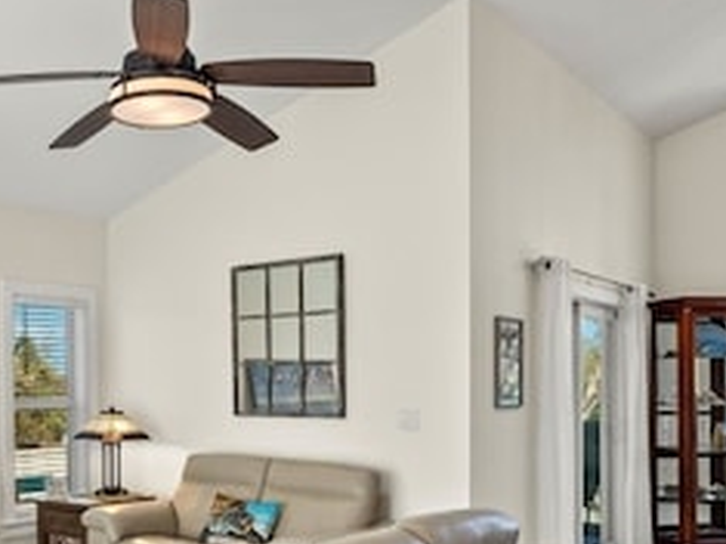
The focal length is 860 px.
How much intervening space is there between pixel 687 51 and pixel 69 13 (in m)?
4.03

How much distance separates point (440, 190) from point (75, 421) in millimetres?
3063

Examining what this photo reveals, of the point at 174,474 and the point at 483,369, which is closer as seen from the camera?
the point at 483,369

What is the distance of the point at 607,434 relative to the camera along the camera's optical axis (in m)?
6.91

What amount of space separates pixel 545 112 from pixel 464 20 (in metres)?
1.15

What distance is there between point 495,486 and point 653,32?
9.36 ft

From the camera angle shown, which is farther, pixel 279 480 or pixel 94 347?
pixel 94 347

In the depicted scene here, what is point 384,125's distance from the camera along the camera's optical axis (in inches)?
199

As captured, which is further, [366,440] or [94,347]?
[94,347]

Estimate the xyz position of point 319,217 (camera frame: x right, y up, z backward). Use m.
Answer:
(-0.30, 0.30, -5.28)

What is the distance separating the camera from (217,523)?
4681 mm

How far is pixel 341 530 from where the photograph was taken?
4.61 m

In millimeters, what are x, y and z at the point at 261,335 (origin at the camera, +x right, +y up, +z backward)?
(-670, -411, -5408)

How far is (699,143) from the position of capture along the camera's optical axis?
792 centimetres

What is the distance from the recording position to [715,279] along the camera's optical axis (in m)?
7.74

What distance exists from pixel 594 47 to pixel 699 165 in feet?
8.11

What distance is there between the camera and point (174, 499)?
5.18 metres

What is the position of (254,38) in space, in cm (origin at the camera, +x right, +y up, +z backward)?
(-60, 116, -458)

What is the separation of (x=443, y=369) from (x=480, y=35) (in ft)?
5.65

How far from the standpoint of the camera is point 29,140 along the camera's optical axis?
4.90 m

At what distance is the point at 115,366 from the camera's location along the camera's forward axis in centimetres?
606
